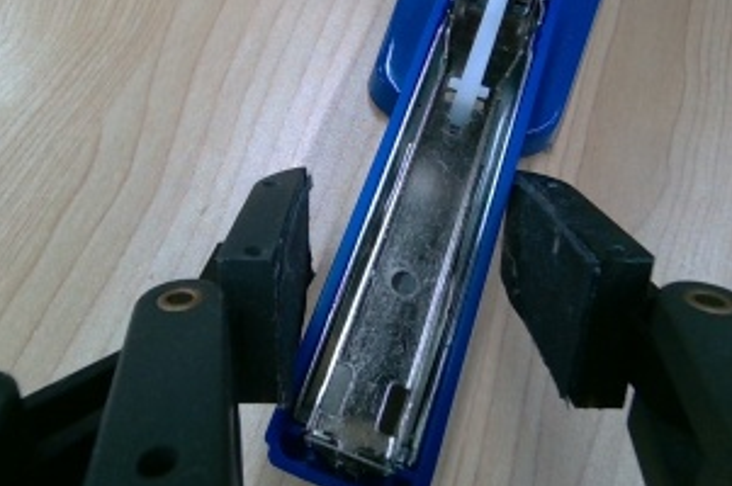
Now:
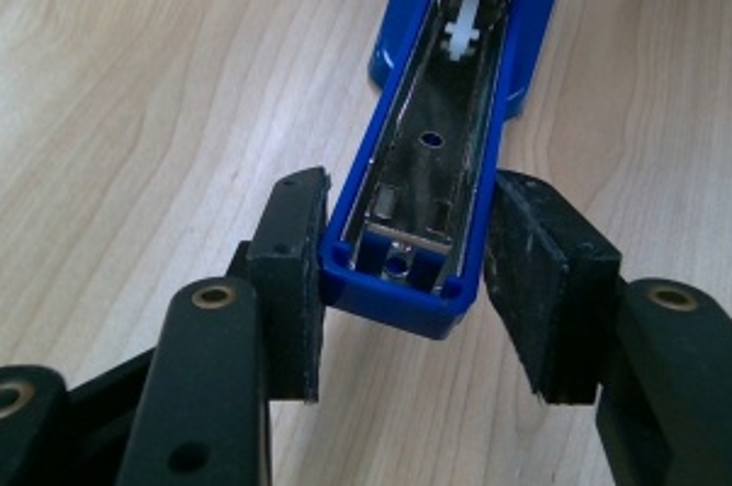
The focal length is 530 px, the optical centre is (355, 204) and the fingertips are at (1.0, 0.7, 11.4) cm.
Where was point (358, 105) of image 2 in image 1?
[351, 123]
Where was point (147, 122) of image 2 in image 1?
[104, 143]
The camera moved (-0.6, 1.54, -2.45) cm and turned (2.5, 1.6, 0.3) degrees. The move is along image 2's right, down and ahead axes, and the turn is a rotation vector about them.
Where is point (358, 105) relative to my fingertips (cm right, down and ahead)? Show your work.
Same point in image 1: (351, 123)
Lens distortion: small
Corrected for the turn = (351, 123) rotated by (-2.5, -1.6, -0.3) degrees = (336, 147)
Disparity in y = 147 - 105 = 42 px
Pixels from centre = 147 - 204 = -57 px
Depth = (focal length * move down - pixels from centre * move ahead) / disparity = (530 * 1.54 - (-57) * (-2.45)) / 42 = (816.2 - 139.65) / 42 = 676.55 / 42 = 16.1 cm
Right of the camera = (x - centre x) * depth / focal length = (358 - 355) * 16.1 / 530 = 0.1 cm
Down from the camera = (y - centre y) * depth / focal length = (105 - 204) * 16.1 / 530 = -3.0 cm
From the fingertips = (right, down, depth) - fingertips = (0.1, -3.0, 16.1) - (1.0, 0.7, 11.4) = (-0.9, -3.7, 4.7) cm
Between the fingers? no
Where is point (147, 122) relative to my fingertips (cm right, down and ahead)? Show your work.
Same point in image 1: (104, 143)
Lens distortion: small
Corrected for the turn = (104, 143) rotated by (-2.5, -1.6, -0.3) degrees = (86, 167)
Disparity in x = 86 - 147 = -61 px
Pixels from centre = 86 - 355 = -269 px
Depth = (focal length * move right - pixels from centre * move ahead) / disparity = (530 * (-0.6) - (-269) * (-2.45)) / (-61) = (-318 - 659.05) / (-61) = -977.05 / (-61) = 16.0 cm
Right of the camera = (x - centre x) * depth / focal length = (147 - 355) * 16.0 / 530 = -6.3 cm
Down from the camera = (y - centre y) * depth / focal length = (122 - 204) * 16.0 / 530 = -2.5 cm
From the fingertips = (right, down, depth) - fingertips = (-6.3, -2.5, 16.0) - (1.0, 0.7, 11.4) = (-7.3, -3.2, 4.6) cm
Between the fingers? no
